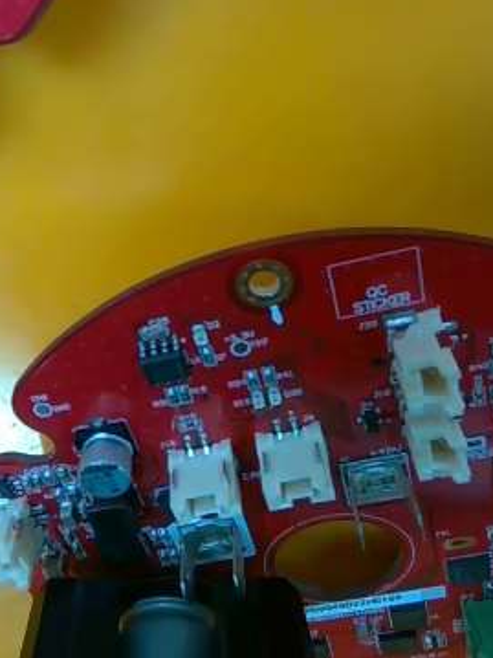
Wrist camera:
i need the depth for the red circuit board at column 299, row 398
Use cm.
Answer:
8.7 centimetres
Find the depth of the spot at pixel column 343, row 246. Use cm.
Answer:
7.4 centimetres
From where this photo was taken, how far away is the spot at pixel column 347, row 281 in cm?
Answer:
7.7 centimetres
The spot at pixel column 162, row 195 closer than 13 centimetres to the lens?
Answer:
yes
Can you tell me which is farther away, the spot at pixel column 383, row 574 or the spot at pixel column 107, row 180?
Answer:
the spot at pixel column 383, row 574
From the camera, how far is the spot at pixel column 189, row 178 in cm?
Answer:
8.9 centimetres
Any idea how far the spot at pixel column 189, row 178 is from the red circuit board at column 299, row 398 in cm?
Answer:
3.0 centimetres
